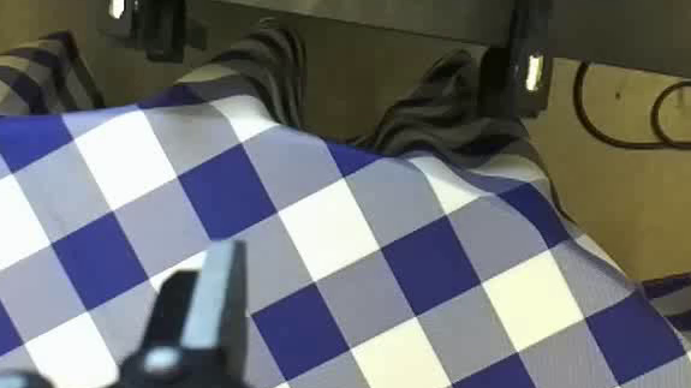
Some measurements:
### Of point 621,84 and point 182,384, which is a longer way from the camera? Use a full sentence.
Between point 621,84 and point 182,384, the object deeper in the scene is point 621,84.

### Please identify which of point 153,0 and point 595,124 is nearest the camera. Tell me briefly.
Depth-wise, of point 153,0 and point 595,124, the nearer is point 153,0.

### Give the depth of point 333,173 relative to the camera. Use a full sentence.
Relative to the camera, point 333,173 sits at a depth of 47.9cm.

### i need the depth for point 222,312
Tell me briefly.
The camera depth at point 222,312 is 13.1cm.

